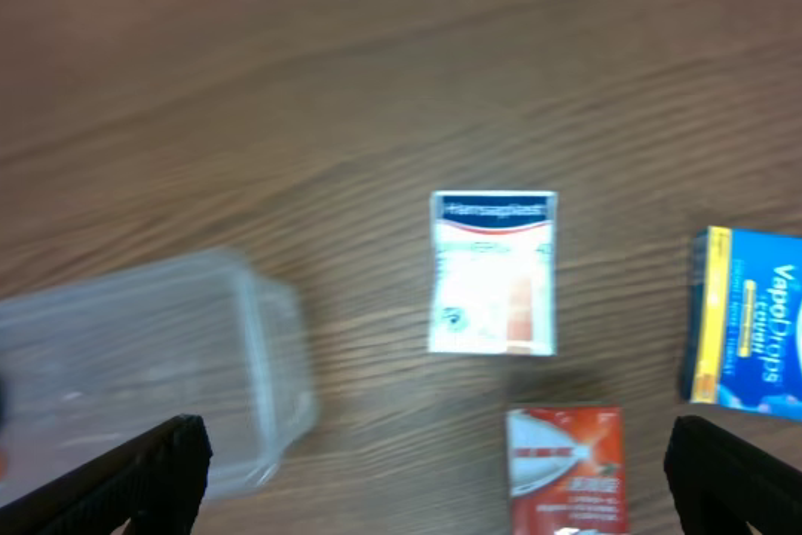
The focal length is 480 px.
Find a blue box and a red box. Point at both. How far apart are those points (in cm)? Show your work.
Blue box: pixel (764, 349), depth ≈ 28.9 cm
Red box: pixel (565, 437), depth ≈ 30.0 cm
Offset in the image plane ≈ 13.1 cm
Depth offset = 30.0 - 28.9 = 1.1 cm
Total distance = sqrt(offset in the image plane^2 + depth offset^2) = sqrt(13.1^2 + 1.1^2) = 13.1 cm
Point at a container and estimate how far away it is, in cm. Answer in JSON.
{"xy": [146, 344], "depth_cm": 37.4}
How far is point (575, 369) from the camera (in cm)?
33.2
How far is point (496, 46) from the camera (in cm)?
36.8
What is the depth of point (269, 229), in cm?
37.3
